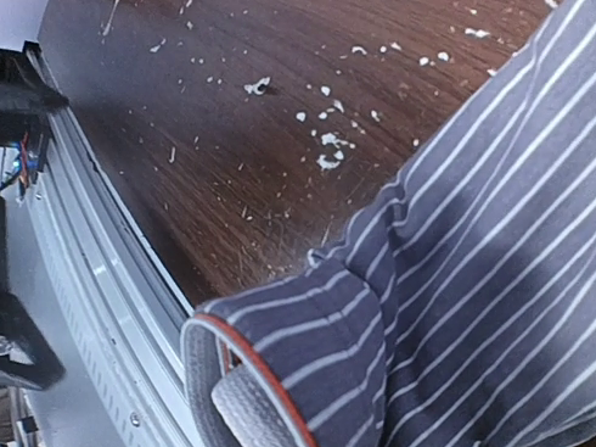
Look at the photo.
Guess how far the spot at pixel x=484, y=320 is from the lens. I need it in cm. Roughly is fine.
9 cm.
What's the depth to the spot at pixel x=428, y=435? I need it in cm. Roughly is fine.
8 cm.
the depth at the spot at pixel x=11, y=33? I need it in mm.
507 mm.
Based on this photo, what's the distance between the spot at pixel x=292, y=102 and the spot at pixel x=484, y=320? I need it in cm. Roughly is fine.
10 cm.
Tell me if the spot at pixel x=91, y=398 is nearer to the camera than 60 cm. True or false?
True.
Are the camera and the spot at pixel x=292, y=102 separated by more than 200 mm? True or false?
False.
